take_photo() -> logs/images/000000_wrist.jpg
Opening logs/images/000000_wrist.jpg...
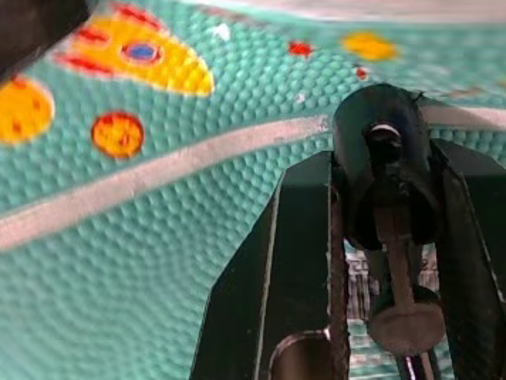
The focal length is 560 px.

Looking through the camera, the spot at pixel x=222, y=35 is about 0.091 metres away.
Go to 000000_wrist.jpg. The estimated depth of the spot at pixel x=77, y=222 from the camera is 0.105 metres.
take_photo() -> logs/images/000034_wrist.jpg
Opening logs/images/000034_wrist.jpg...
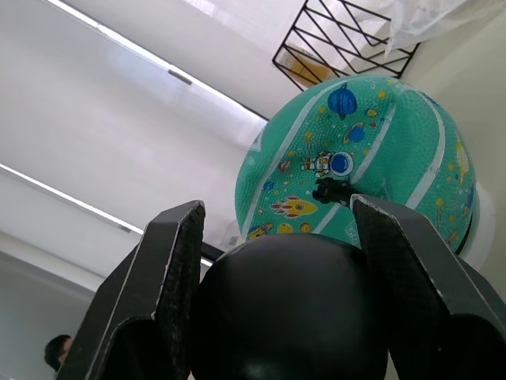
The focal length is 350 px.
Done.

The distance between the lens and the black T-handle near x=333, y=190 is 0.257 metres.
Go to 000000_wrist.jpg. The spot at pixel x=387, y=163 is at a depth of 0.083 metres.
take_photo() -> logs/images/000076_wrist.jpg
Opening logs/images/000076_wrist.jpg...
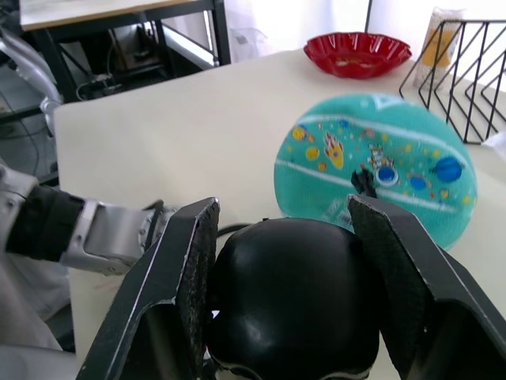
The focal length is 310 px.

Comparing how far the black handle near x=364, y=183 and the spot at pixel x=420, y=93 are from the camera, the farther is the spot at pixel x=420, y=93.
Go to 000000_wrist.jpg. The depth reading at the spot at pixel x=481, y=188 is 0.075 metres.
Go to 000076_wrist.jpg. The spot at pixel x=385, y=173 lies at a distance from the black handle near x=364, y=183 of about 0.022 metres.
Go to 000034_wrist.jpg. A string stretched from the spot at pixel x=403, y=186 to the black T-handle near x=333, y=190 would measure 0.048 metres.
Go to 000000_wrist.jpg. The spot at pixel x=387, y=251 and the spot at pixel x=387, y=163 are 0.013 metres apart.
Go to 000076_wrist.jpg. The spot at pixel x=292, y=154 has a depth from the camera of 0.311 metres.
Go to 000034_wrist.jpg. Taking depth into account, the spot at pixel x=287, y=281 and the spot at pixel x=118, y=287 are 0.033 metres apart.
